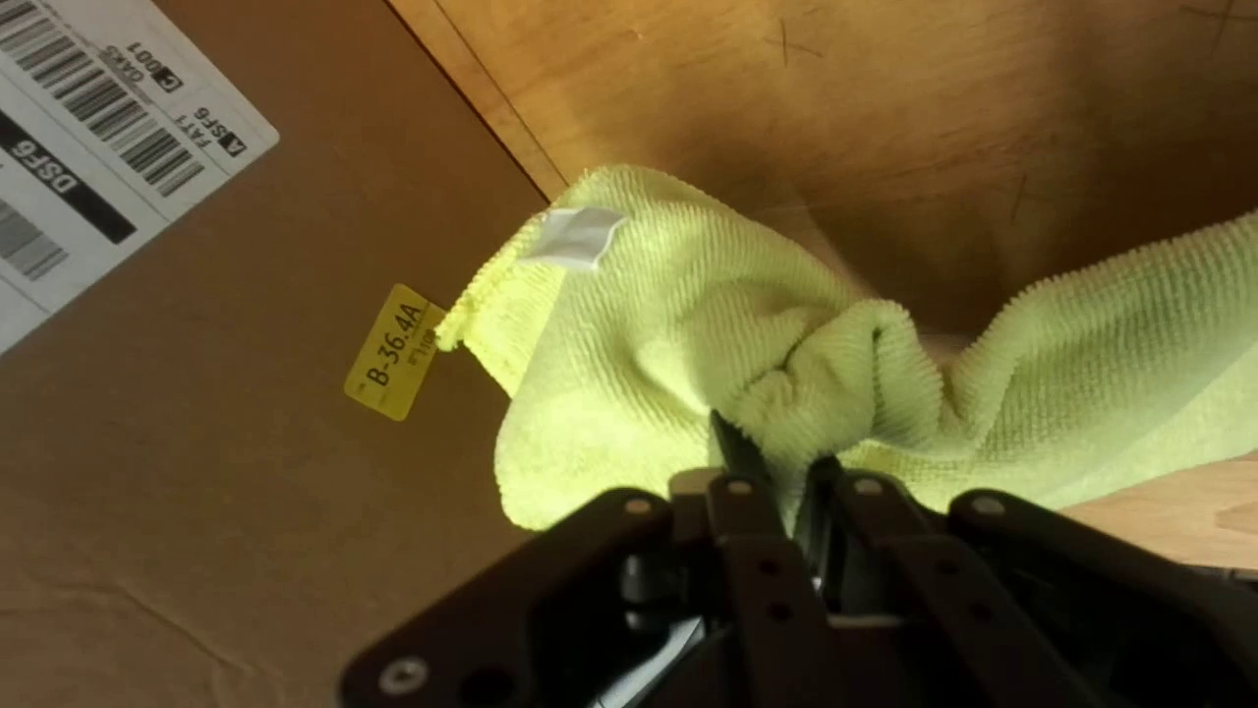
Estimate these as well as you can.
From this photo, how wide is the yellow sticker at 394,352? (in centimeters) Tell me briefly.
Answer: In reality, the yellow sticker at 394,352 is 2.4 centimeters wide.
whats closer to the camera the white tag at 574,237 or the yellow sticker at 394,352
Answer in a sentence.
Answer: Checking the white tag at 574,237 against the yellow sticker at 394,352, the one with less depth is the white tag.
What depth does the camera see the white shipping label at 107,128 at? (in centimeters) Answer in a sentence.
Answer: The distance between the camera and the white shipping label at 107,128 comes out to 20.7 centimeters.
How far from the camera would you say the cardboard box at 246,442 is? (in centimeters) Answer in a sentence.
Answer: The cardboard box at 246,442 is at a depth of 21.5 centimeters.
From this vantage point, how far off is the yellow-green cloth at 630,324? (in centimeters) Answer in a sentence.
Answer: Relative to the camera, the yellow-green cloth at 630,324 sits at a depth of 17.4 centimeters.
